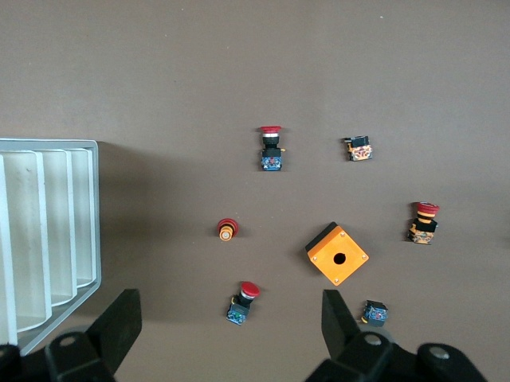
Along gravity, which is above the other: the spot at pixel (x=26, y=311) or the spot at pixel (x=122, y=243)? the spot at pixel (x=26, y=311)
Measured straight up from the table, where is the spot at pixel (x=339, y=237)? approximately 6.2 cm
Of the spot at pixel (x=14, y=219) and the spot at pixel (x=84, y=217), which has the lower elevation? the spot at pixel (x=84, y=217)
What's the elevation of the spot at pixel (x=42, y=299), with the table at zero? approximately 15.2 cm
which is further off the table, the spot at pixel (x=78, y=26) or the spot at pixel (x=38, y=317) the spot at pixel (x=38, y=317)
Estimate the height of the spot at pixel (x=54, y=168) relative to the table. approximately 10.7 cm
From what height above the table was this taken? approximately 57.2 cm
